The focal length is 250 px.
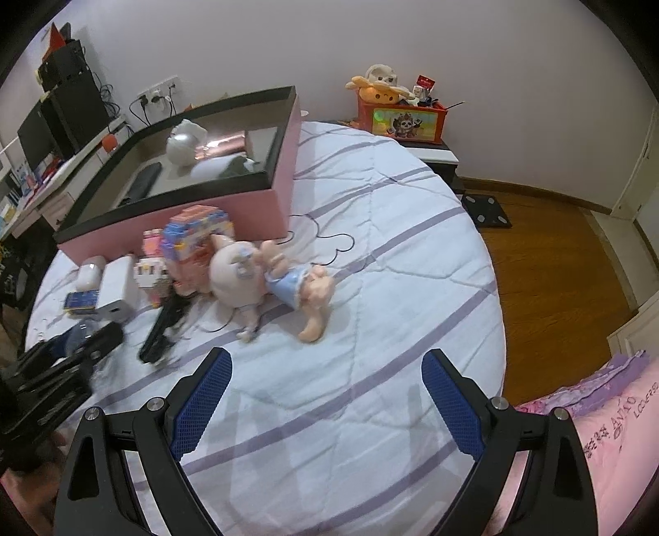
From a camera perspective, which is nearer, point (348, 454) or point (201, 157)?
point (348, 454)

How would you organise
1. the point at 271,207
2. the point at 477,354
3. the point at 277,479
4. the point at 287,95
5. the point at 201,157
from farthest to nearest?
the point at 287,95 → the point at 201,157 → the point at 271,207 → the point at 477,354 → the point at 277,479

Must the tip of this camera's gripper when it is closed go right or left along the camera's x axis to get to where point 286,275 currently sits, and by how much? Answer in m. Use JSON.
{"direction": "left", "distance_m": 0.022}

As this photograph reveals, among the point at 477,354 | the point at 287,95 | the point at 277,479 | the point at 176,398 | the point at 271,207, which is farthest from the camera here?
the point at 287,95

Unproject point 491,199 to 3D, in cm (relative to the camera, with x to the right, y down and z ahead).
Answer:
(99.2, -49.6, 121.8)

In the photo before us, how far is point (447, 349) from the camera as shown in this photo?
134 mm

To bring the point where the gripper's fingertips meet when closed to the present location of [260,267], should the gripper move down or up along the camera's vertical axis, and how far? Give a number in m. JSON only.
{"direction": "up", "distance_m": 0.045}

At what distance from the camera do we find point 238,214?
0.168 metres

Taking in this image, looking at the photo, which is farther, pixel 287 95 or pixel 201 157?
pixel 287 95

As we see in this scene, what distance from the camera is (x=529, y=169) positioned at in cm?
110.7

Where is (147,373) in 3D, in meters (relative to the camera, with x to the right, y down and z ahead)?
(-0.124, 0.063, 0.138)

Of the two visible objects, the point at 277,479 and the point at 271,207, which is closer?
the point at 277,479

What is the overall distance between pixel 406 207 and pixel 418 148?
81.6 cm

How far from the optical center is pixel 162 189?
249mm

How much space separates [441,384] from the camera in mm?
90

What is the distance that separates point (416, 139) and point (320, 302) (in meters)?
0.971

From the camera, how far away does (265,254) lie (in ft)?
0.439

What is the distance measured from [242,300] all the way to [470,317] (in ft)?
0.465

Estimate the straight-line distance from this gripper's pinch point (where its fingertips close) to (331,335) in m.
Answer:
0.018

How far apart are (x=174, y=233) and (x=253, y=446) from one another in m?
0.129

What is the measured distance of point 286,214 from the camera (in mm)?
184

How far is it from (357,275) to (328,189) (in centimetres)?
9.4

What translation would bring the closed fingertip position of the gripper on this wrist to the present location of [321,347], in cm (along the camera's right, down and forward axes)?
(-0.3, 0.1, 1.4)

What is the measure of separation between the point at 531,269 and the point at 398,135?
922 mm

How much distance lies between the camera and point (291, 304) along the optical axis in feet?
0.468

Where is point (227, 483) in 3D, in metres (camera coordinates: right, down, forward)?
(-0.054, 0.110, 0.099)

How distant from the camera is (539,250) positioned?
1.033 meters
